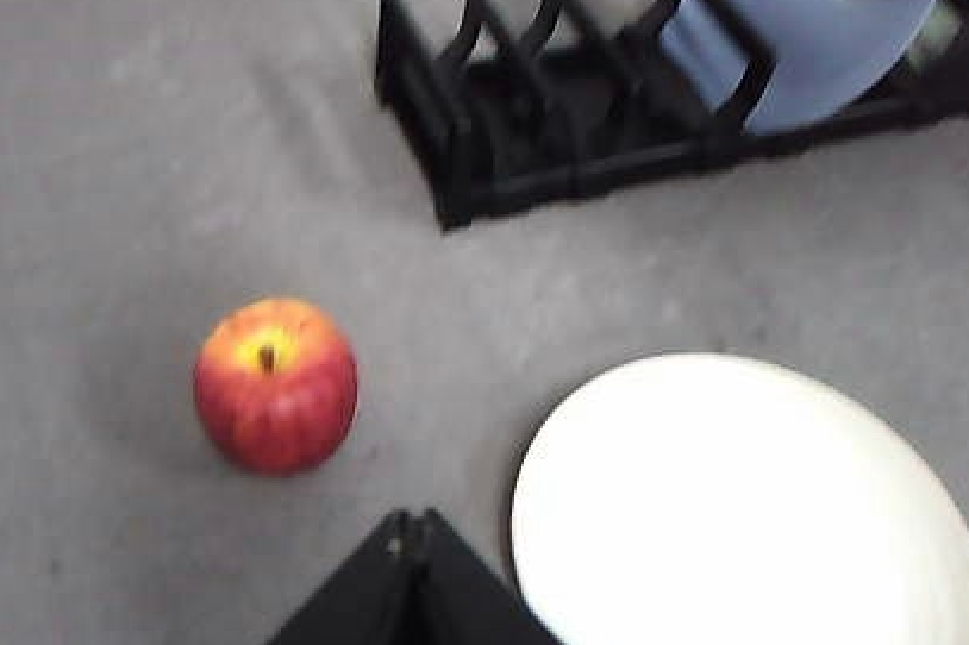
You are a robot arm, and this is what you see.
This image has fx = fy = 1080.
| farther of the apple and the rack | The rack |
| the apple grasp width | 6.9 centimetres |
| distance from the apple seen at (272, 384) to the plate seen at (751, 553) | 22.5 centimetres |
